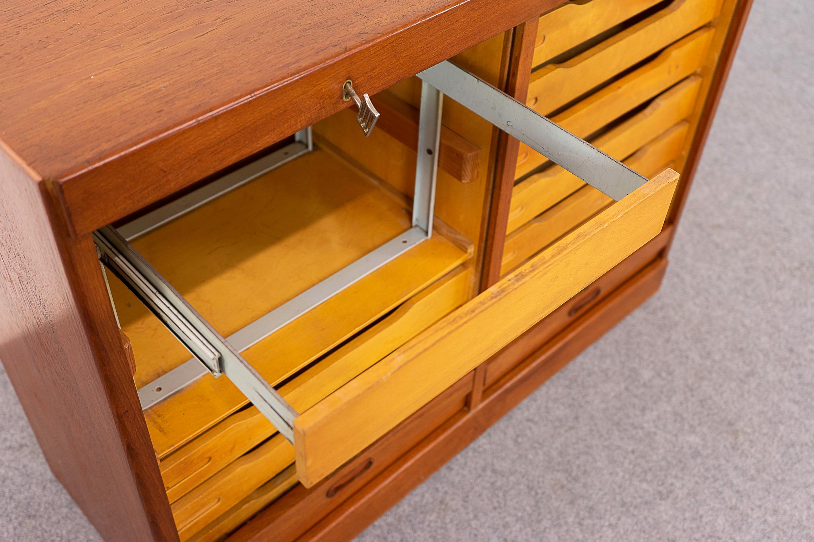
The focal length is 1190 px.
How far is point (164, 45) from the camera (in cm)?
95.3
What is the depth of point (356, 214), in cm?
142.0
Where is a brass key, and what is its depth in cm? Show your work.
Pixel: (363, 106)
Edge pixels: (346, 81), (372, 129)
Size in the image = √((372 − 346)² + (129 − 81)²) = 55 px
Physical size ≈ 4.5 cm
Distance from the camera = focal length × physical size ÷ size in the image = 1190 × 4.5 ÷ 55 = 97.4 cm
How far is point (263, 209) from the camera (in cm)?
142.3
